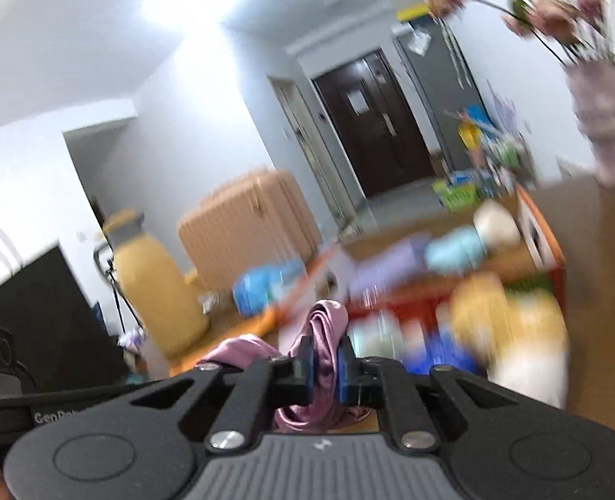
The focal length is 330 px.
Of the yellow plush @ (507, 316) and the cardboard box @ (538, 232), the one farther from the camera is the cardboard box.
Of the blue packet @ (258, 285) and the dark door @ (376, 123), the one farther from the camera is the dark door.
Of the surface at (473, 121) and the tan suitcase @ (245, 219), the one farther from the camera is the surface at (473, 121).
Of the surface at (596, 320) and the surface at (199, 382), the one farther from the camera is the surface at (596, 320).
